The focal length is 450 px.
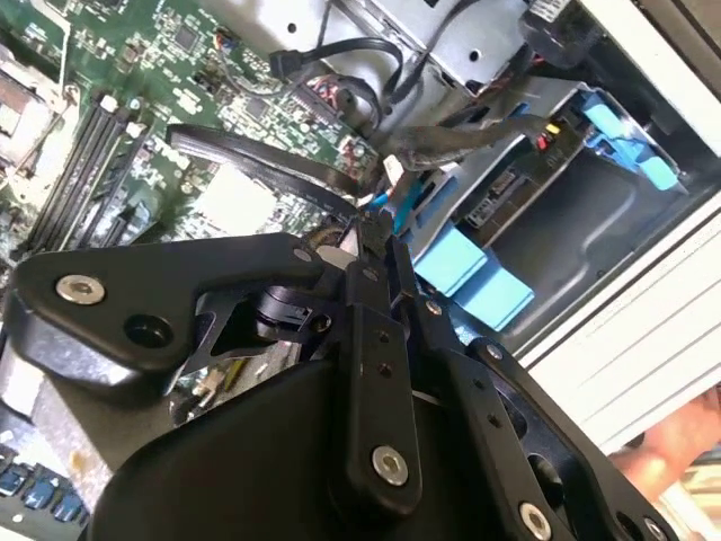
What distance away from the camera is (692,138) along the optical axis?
170mm

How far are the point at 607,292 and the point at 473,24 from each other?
13.6 cm

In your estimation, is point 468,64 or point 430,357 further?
point 468,64

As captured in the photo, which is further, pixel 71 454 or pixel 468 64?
pixel 468 64

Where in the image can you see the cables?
(306, 168)

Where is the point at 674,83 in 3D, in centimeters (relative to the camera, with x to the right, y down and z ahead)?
(10.8, -6.4, 15.1)

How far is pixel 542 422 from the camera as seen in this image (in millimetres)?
97

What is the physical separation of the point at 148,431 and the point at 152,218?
11.81 inches

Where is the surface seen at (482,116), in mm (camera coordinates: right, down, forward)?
(65, -80, 233)

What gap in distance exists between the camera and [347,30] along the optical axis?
0.930ft

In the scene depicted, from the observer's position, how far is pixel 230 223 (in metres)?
0.33

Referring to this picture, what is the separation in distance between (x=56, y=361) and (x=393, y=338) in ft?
0.19

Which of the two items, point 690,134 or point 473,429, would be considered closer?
point 473,429

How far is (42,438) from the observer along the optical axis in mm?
67

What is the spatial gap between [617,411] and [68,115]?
1.743 feet

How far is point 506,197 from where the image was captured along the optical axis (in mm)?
190

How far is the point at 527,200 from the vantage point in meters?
0.19

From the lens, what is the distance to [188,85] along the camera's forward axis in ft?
0.96
